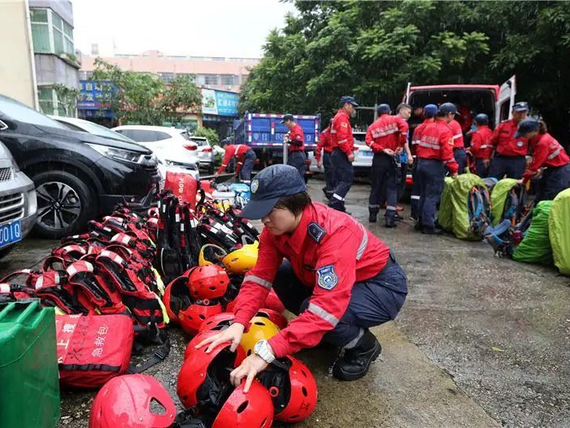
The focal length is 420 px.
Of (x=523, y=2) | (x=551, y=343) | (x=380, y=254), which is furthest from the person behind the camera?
(x=523, y=2)

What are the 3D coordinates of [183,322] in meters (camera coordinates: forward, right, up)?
(2.75, -0.66, -0.71)

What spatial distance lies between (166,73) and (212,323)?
5521cm

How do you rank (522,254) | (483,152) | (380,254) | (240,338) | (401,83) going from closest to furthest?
(240,338)
(380,254)
(522,254)
(483,152)
(401,83)

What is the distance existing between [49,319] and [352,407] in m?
1.49

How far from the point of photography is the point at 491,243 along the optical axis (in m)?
4.92

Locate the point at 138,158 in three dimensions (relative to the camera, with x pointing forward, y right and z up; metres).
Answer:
(5.51, -1.93, 0.73)

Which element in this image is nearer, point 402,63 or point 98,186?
point 98,186

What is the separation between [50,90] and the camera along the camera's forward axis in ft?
56.7

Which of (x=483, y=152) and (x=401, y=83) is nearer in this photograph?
(x=483, y=152)

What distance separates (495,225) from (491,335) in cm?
313

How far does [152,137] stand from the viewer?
11.1 meters

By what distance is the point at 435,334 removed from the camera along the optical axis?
303cm

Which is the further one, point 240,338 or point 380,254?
point 380,254

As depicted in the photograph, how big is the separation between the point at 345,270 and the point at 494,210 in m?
4.55

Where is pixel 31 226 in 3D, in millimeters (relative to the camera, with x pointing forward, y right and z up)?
(3708, -2256, -114)

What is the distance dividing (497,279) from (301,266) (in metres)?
2.78

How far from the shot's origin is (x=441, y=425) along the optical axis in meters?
2.05

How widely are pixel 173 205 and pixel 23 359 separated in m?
2.24

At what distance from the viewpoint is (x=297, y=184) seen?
6.72ft

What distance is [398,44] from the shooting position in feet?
45.6

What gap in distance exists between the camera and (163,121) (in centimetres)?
2283

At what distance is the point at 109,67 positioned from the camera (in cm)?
1989
